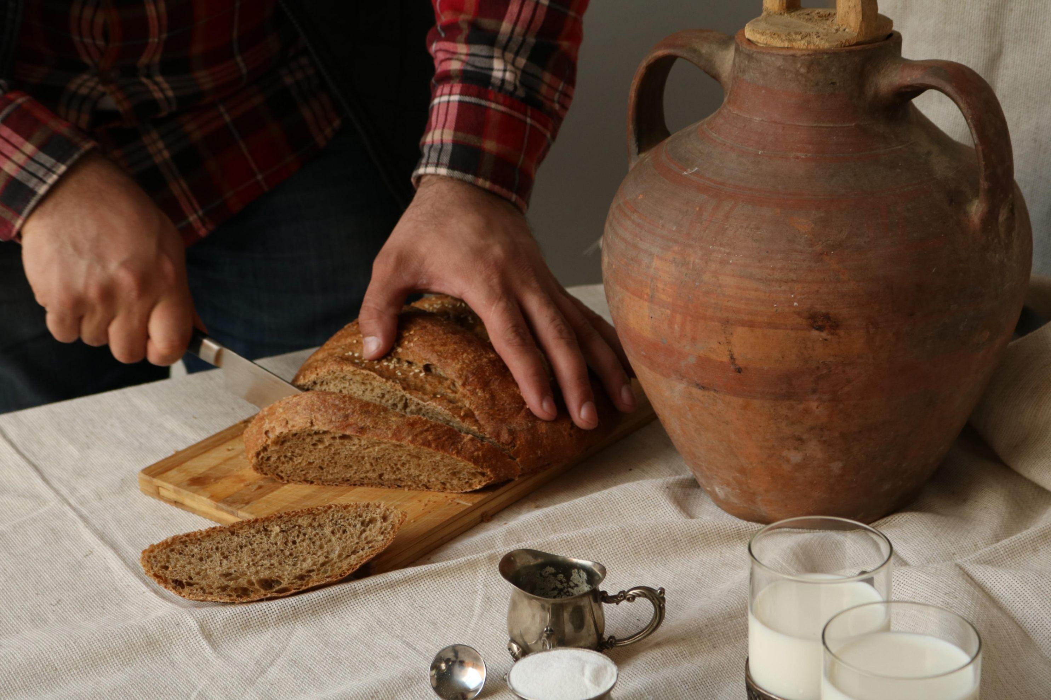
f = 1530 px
The distance from the camera to the shirt cuff at [485, 141] is one hundred twelve centimetres.
Along the camera's viewing axis, the knife at [241, 371] is one hundred ten centimetres out.
From the loaf of bread at [415, 412] to the shirt cuff at [485, 141] it is twenty-two centimetres.
The distance between the lens and the wooden cutting board at [256, 494] is one hundred centimetres.
The point at [386, 567] has a depth from the camera of ninety-three centimetres.
From the knife at [241, 371] to the wooden cutting board at [256, 494] it is thirteen centimetres.
